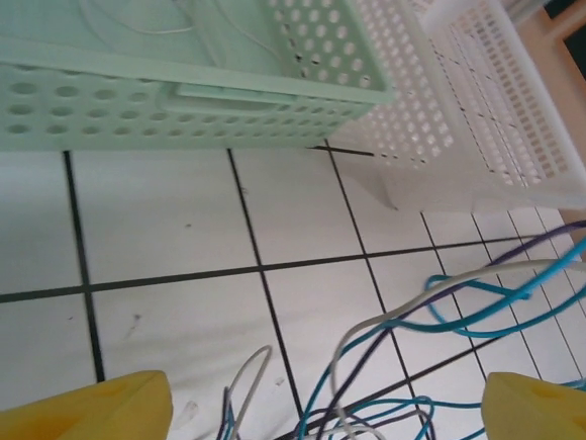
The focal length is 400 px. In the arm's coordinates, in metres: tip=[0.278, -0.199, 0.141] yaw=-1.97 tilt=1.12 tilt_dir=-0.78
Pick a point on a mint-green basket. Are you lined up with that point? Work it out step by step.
Mint-green basket: pixel (232, 83)
Going straight down, the gripper lands at: (151, 433)
Gap right in the image: about -0.019 m (measured in the arm's xy plane; from this camera angle, the point appears right of the landing spot)
Gap up in the image: about 0.144 m
Image right, in the arm's axes = (cos(yaw), sin(yaw)) = (cos(-1.97), sin(-1.97)) = (-0.389, -0.921)
Image up, in the arm's axes = (-sin(yaw), cos(yaw)) = (0.921, -0.389)
Move = gap right * image right + gap up * image up = -0.019 * (-0.389, -0.921) + 0.144 * (0.921, -0.389) = (0.140, -0.039) m
Goal = tip + move = (0.278, -0.199) + (0.140, -0.039) = (0.418, -0.238) m
Distance to move = sqrt(0.140^2 + (-0.039)^2) = 0.145 m
Lined up (within 0.02 m)? 0.145 >= 0.02, so no
